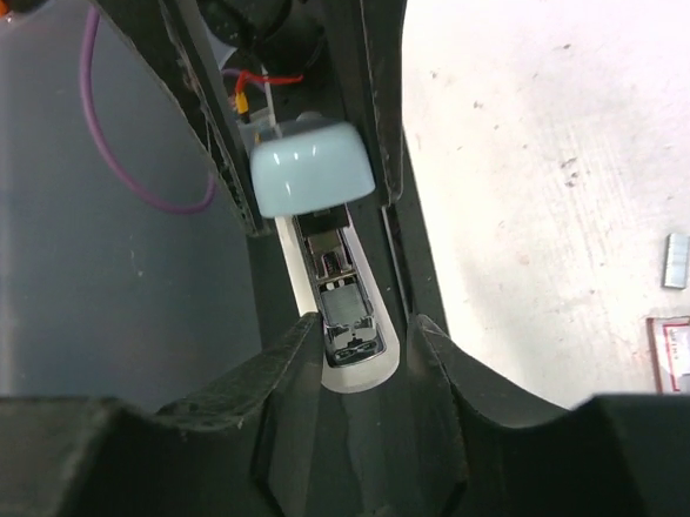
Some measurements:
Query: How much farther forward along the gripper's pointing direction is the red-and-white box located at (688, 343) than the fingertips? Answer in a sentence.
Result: The red-and-white box located at (688, 343) lies ahead of the gripper tips, along the gripper axis, by 6.7 centimeters.
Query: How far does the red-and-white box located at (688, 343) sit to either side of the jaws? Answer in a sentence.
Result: Centering the tool tip on the red-and-white box located at (688, 343) calls for a sideways translation of 20.2 centimeters to the right.
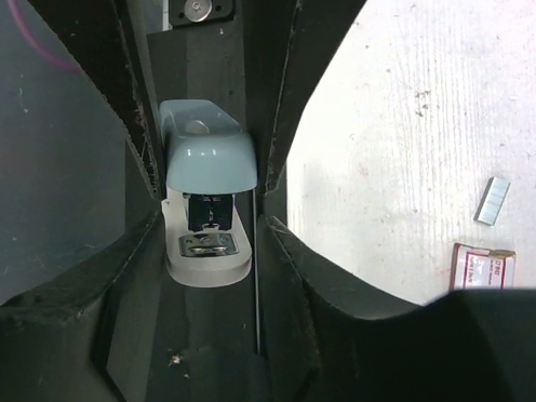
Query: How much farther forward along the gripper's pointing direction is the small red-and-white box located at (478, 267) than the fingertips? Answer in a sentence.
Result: The small red-and-white box located at (478, 267) lies ahead of the gripper tips, along the gripper axis, by 6.9 centimeters.
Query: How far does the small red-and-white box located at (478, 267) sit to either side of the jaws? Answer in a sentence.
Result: Centering the tool tip on the small red-and-white box located at (478, 267) calls for a sideways translation of 20.0 centimeters to the right.
